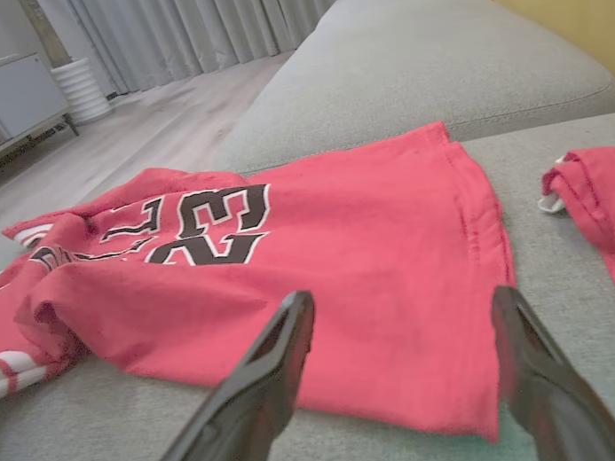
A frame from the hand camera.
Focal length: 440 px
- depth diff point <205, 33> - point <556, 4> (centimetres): 288
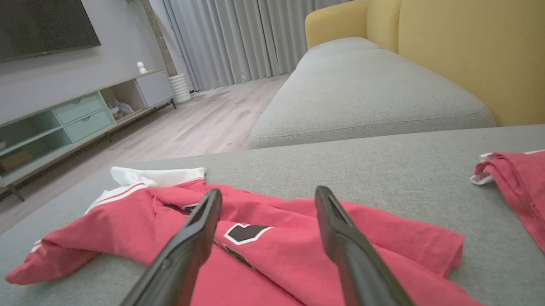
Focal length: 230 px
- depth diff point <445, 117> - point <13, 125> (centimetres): -112
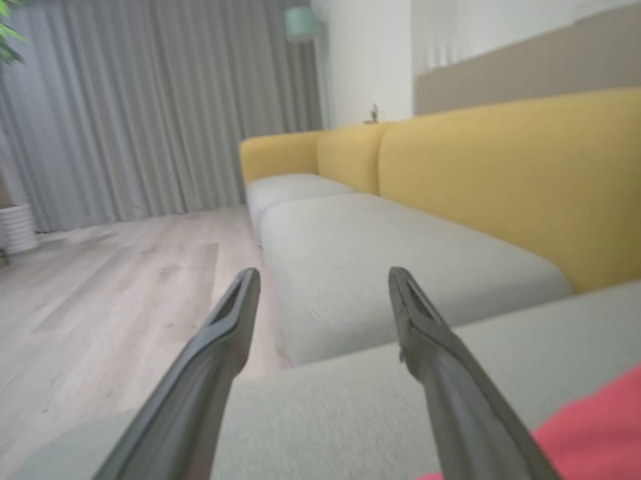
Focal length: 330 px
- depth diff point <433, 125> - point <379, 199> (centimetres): -19
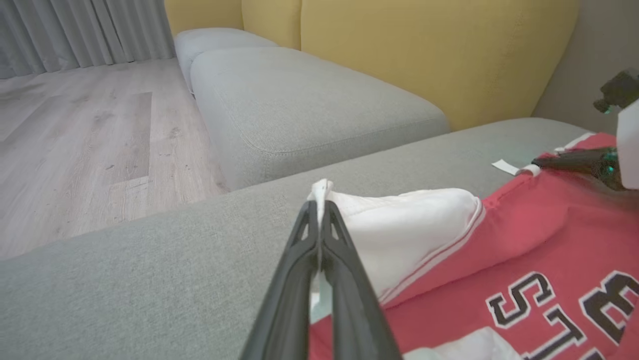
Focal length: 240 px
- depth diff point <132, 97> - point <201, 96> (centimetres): 77
